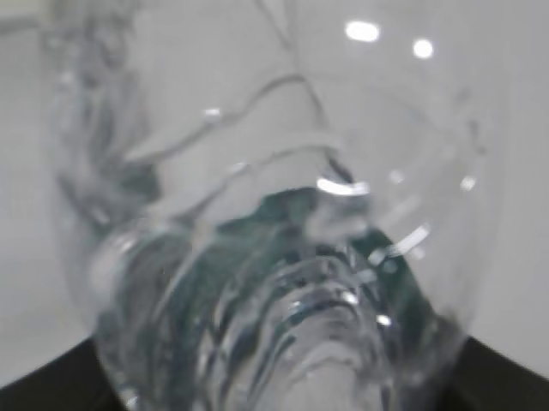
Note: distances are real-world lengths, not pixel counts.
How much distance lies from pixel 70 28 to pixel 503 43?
1.082 ft

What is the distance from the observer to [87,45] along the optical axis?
28.7cm

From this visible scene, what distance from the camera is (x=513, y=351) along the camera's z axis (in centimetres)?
39.0

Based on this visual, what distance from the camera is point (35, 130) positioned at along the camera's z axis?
26.0cm

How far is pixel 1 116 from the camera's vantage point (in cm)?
24.5

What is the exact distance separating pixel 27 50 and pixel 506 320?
0.436m

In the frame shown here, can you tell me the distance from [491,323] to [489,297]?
0.083ft

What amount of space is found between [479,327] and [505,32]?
0.878ft

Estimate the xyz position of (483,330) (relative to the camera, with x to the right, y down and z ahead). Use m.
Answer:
(0.197, 0.134, 0.404)

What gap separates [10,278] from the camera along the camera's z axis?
245 mm

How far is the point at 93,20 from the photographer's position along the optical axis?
0.289 m

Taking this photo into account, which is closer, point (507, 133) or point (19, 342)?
point (19, 342)

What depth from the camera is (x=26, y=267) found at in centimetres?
25.1

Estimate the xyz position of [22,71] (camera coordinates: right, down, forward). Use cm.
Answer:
(-15.3, -7.2, 25.6)

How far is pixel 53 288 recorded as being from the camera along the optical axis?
26.3 centimetres

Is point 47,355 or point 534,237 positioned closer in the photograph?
point 47,355

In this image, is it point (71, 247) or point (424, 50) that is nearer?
point (71, 247)
